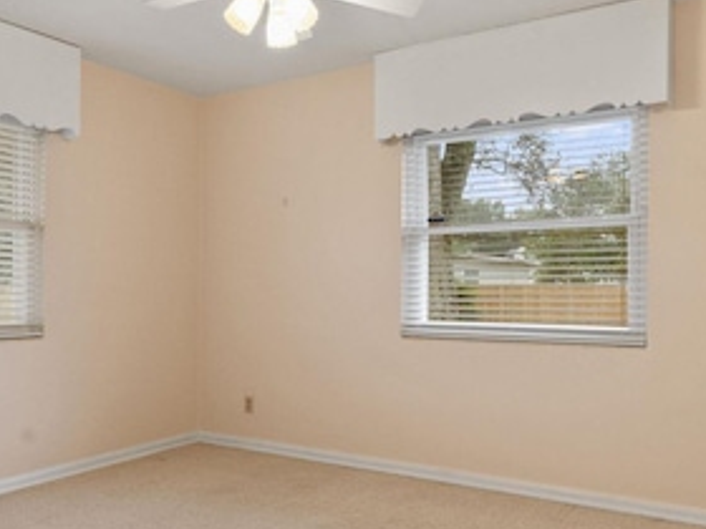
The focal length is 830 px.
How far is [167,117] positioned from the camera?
17.4 feet

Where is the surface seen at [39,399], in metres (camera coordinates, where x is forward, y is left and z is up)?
(4.43, 1.71, -0.73)

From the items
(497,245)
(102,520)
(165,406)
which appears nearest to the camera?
(102,520)

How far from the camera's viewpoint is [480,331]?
14.6 ft

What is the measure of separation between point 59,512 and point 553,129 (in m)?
3.08

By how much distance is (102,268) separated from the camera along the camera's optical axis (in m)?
4.84

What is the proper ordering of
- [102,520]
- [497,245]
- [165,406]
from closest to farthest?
[102,520] → [497,245] → [165,406]

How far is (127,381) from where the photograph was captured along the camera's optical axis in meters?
5.00

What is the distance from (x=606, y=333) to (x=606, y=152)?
893mm

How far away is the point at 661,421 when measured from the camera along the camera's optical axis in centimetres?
392

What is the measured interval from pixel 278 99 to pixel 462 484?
257 centimetres

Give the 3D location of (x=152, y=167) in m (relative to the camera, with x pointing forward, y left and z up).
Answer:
(5.19, 1.27, 0.61)

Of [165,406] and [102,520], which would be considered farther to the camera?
[165,406]

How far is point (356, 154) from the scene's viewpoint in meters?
4.88

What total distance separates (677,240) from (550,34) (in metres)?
1.16

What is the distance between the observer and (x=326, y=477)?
4599 millimetres

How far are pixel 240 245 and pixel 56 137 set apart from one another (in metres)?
1.37

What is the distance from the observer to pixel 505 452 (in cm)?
433

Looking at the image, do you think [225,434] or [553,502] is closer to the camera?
[553,502]

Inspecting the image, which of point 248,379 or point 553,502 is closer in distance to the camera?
point 553,502

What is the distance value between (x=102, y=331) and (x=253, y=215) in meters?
1.20

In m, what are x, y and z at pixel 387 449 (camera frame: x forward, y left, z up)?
(4.74, -0.19, -1.06)

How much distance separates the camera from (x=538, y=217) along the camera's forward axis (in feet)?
14.2
